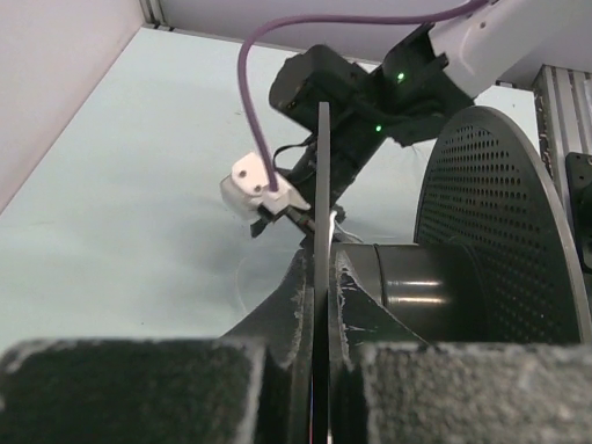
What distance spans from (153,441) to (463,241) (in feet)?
0.570

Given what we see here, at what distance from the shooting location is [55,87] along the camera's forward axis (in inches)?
25.70

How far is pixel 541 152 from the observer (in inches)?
26.17

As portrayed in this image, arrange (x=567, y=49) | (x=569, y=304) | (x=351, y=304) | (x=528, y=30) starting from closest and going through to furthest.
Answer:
(x=351, y=304) < (x=569, y=304) < (x=528, y=30) < (x=567, y=49)

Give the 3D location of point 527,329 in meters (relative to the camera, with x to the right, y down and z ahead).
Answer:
(0.071, 0.033, 0.135)

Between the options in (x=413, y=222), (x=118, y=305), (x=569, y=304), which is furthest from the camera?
(x=413, y=222)

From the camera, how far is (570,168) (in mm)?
618

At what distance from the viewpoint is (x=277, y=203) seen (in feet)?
1.288

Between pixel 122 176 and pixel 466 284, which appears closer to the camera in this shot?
pixel 466 284

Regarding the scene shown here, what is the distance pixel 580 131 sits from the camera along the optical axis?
67.9cm

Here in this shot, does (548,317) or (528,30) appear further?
(528,30)

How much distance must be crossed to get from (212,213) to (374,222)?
0.212 metres

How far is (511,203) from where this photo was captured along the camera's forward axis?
15.0 cm

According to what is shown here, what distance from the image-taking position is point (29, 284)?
1.760 feet

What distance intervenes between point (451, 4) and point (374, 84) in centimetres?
45.5

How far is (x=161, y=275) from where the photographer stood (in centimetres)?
54.5

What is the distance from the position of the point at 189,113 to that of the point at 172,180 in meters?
0.133

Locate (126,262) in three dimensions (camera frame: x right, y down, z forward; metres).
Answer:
(-0.202, 0.047, 0.555)

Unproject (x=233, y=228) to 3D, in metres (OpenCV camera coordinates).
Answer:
(-0.079, 0.007, 0.580)

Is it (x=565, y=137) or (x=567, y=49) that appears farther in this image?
(x=567, y=49)

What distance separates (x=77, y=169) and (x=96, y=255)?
14.7 cm

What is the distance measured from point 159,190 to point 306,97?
1.053 ft

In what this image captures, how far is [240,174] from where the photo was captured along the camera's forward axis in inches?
15.19
